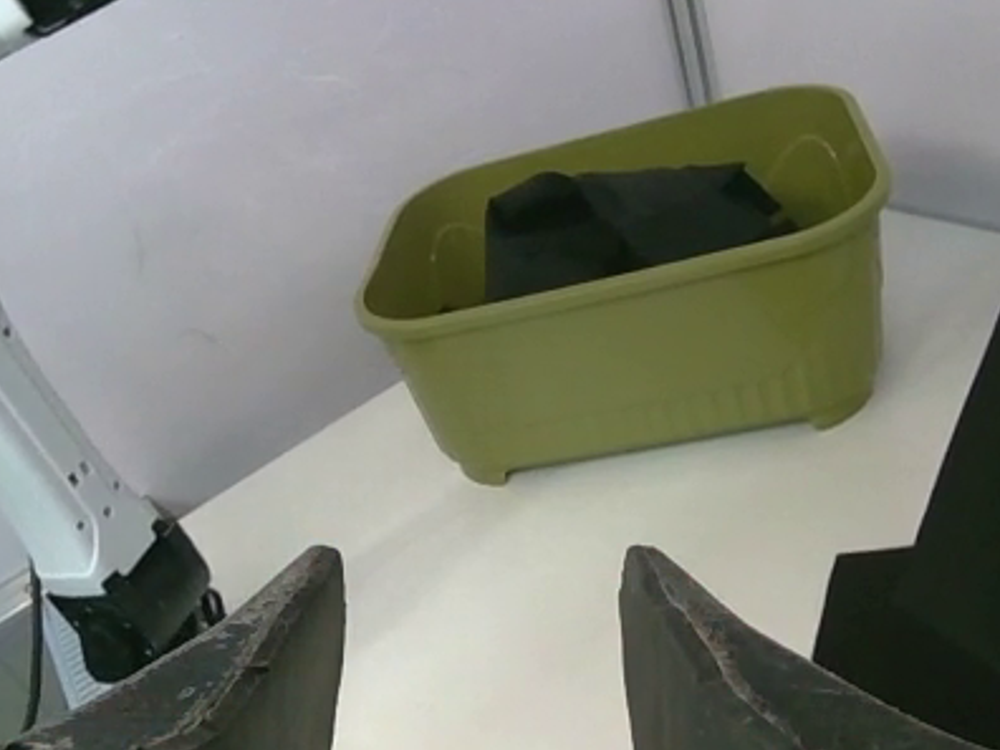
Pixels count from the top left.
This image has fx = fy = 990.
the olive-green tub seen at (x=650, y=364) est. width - 345 mm
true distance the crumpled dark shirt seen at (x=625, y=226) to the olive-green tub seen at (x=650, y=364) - 96 mm
